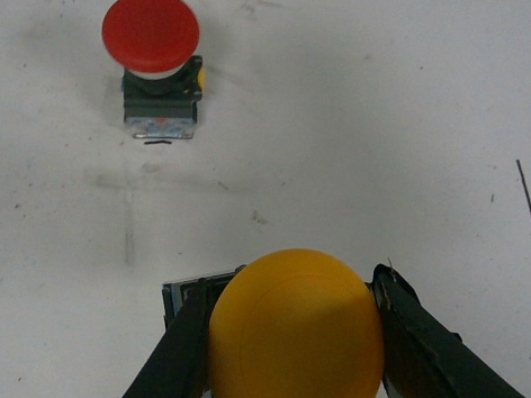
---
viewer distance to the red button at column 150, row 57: 170 mm
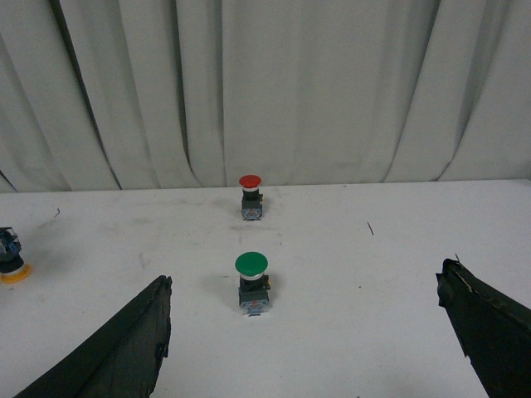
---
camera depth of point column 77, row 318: 423 mm
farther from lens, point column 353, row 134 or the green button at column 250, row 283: point column 353, row 134
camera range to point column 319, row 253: 515 mm
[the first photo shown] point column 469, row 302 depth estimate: 240 mm
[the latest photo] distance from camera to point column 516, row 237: 538 mm
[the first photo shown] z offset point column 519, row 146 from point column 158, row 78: 90 mm
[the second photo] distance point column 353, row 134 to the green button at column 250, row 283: 369 mm
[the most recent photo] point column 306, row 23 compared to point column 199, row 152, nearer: point column 306, row 23
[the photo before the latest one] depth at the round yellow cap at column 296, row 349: 83 mm
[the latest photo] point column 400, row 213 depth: 606 mm
